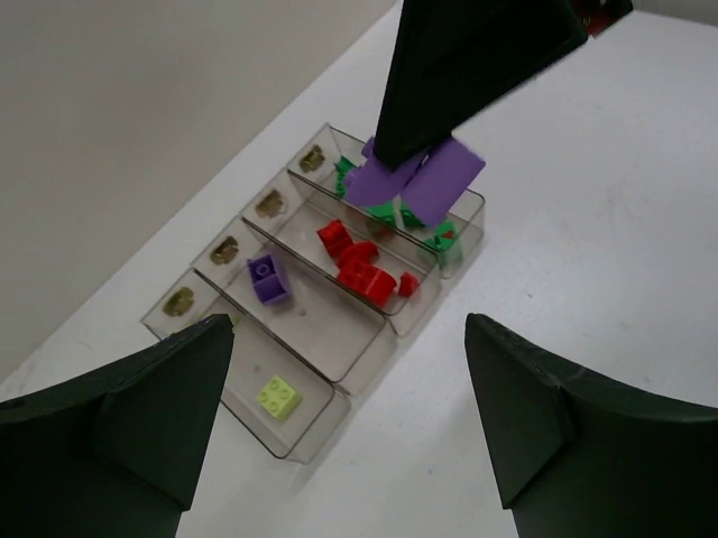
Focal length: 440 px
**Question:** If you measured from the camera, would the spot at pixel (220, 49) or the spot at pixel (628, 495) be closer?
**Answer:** The spot at pixel (628, 495)

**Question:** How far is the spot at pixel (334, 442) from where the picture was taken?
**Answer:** 425 millimeters

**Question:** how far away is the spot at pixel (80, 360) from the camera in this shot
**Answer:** 546 millimeters

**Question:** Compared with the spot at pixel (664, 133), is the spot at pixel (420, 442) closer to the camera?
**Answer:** Yes

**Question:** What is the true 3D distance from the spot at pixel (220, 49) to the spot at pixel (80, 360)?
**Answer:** 428 millimeters

